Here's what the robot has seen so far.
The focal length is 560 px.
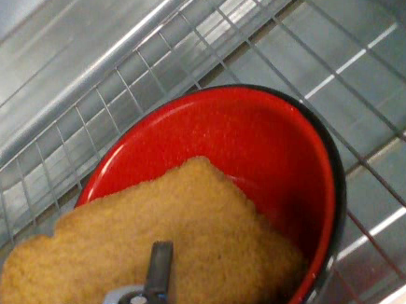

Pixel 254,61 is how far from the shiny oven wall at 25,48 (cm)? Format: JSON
{"answer_cm": 18.6}
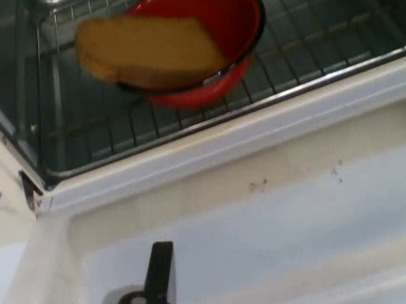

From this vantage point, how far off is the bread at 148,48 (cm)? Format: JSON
{"answer_cm": 51.2}
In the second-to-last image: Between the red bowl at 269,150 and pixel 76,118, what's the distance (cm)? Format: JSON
{"answer_cm": 22.8}
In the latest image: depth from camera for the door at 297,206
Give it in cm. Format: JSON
{"answer_cm": 50.2}
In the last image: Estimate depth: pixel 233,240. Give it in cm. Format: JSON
{"answer_cm": 49.9}
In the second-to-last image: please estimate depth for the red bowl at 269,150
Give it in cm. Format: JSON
{"answer_cm": 29.6}
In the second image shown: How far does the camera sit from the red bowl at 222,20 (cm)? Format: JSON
{"answer_cm": 56.2}
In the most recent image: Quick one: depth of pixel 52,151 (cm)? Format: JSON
{"answer_cm": 56.8}
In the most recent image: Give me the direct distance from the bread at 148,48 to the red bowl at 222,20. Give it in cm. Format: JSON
{"answer_cm": 9.2}
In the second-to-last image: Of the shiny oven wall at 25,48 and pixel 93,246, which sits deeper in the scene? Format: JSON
{"answer": "shiny oven wall at 25,48"}
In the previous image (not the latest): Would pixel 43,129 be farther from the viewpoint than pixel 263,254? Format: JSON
{"answer": true}
